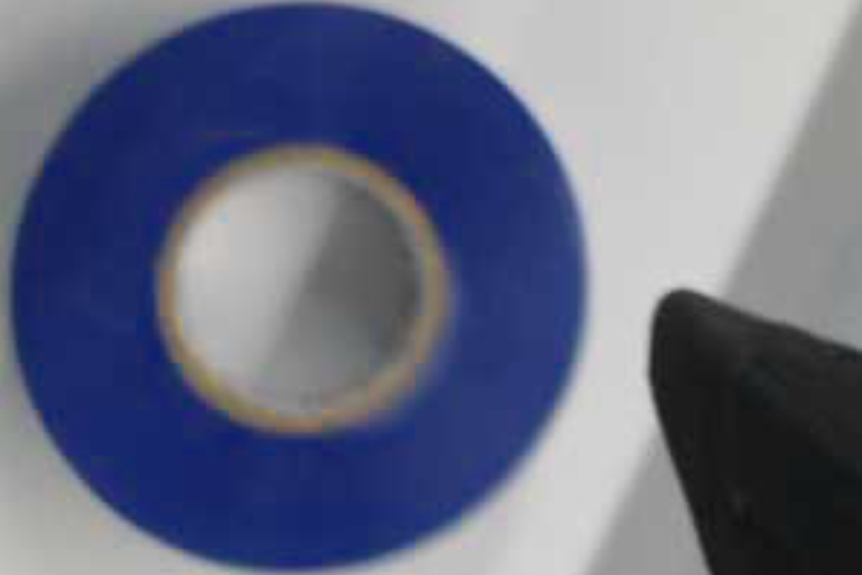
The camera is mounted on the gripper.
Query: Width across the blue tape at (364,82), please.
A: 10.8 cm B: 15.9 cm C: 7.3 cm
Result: C
